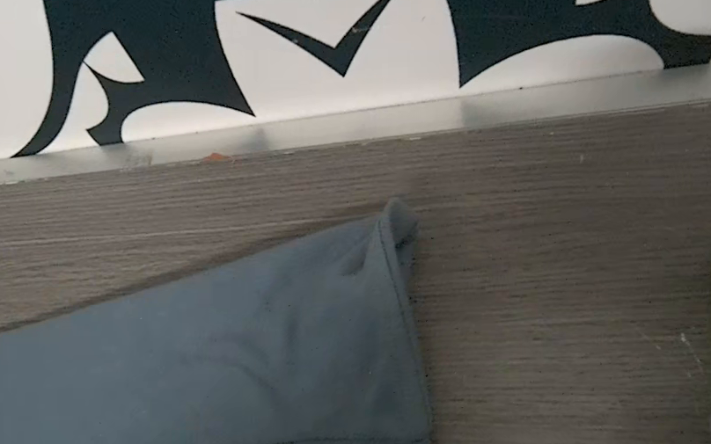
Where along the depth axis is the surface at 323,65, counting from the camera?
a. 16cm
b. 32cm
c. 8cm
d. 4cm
b. 32cm
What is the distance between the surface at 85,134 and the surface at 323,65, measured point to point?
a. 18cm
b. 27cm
a. 18cm
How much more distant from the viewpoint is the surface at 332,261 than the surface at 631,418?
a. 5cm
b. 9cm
a. 5cm
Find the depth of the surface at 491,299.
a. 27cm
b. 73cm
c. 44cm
a. 27cm
